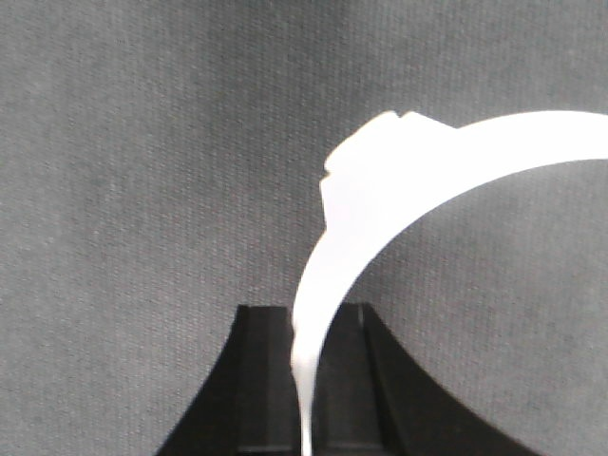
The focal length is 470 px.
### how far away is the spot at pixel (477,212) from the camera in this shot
176 mm

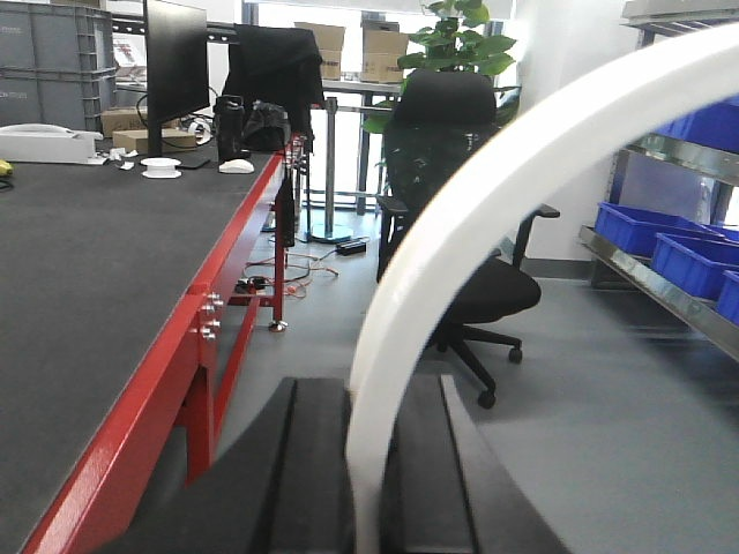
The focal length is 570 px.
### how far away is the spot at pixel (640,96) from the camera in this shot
74 mm

